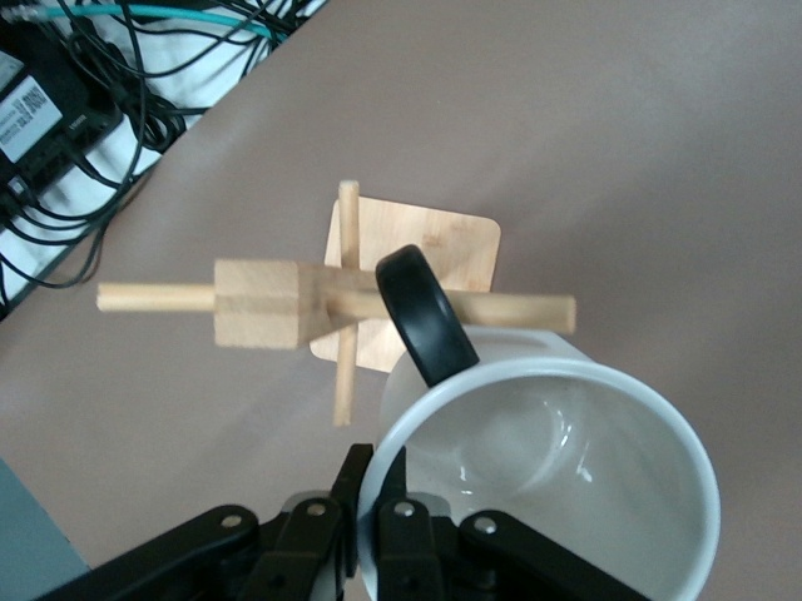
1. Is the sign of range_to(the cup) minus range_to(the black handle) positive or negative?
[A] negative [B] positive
B
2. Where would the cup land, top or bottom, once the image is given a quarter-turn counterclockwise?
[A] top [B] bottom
A
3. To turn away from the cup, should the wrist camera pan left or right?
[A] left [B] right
A
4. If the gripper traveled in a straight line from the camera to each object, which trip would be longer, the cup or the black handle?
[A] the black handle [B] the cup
B
